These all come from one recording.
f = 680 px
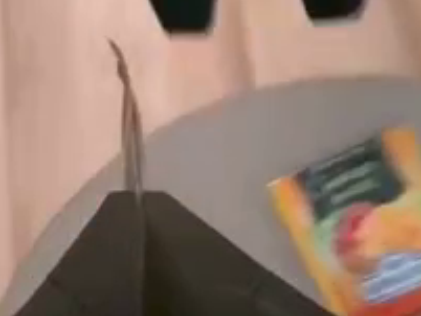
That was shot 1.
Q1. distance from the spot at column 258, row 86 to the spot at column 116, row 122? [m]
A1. 0.075 m

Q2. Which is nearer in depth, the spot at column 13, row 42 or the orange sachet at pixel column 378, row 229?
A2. The orange sachet at pixel column 378, row 229

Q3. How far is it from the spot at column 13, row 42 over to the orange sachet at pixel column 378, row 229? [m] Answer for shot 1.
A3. 0.216 m

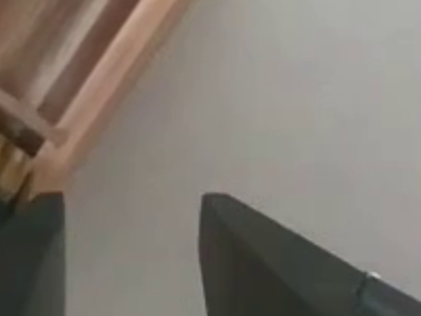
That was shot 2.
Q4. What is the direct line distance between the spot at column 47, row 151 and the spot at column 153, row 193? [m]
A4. 0.063 m

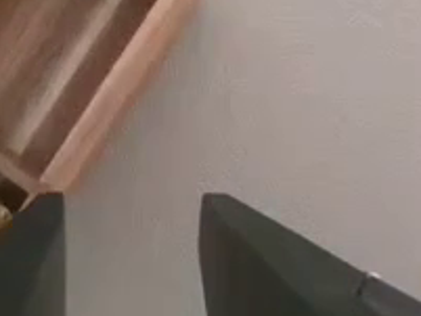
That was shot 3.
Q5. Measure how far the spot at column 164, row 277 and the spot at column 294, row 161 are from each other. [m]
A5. 0.060 m

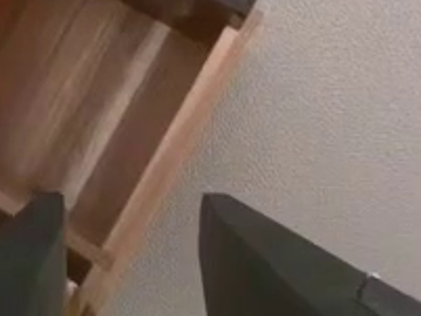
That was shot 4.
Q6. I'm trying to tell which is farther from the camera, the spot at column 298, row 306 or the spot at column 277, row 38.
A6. The spot at column 277, row 38

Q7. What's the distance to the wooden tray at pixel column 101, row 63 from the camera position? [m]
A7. 0.233 m

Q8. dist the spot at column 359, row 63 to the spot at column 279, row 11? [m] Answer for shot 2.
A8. 0.032 m

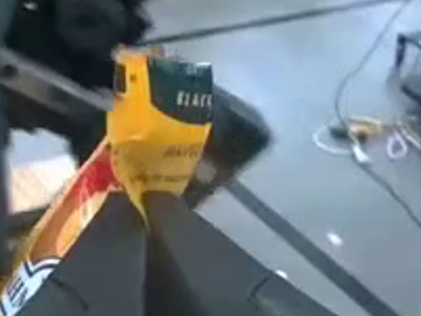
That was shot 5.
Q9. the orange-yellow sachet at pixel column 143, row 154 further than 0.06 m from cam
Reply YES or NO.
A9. YES

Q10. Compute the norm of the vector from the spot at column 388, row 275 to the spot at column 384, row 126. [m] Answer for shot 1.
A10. 0.067 m

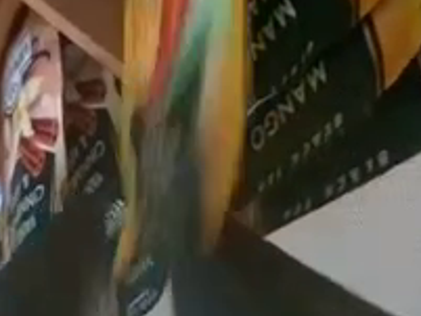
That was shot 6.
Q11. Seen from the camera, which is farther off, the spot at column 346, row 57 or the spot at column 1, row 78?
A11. The spot at column 1, row 78

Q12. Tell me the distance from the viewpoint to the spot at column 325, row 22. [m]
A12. 0.100 m

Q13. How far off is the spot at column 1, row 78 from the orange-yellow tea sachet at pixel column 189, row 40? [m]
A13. 0.106 m

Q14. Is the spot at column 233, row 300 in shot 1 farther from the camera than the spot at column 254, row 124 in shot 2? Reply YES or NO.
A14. NO

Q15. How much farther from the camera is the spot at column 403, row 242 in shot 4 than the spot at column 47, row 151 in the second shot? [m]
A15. 0.066 m

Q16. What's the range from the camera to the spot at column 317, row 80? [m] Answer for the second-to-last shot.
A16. 3.192 m

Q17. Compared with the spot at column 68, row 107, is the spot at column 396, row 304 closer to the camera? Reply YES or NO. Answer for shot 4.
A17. YES

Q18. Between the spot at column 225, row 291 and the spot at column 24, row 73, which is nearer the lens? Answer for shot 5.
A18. The spot at column 225, row 291

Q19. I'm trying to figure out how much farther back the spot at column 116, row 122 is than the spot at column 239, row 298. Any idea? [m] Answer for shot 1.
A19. 0.284 m

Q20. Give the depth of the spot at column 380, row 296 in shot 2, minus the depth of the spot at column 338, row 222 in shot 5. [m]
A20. -2.248 m

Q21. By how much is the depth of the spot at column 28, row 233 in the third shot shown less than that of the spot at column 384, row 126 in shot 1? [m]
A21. 0.245 m

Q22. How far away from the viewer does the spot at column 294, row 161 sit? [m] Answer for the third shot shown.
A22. 0.247 m

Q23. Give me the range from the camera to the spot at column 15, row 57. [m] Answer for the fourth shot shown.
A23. 0.226 m

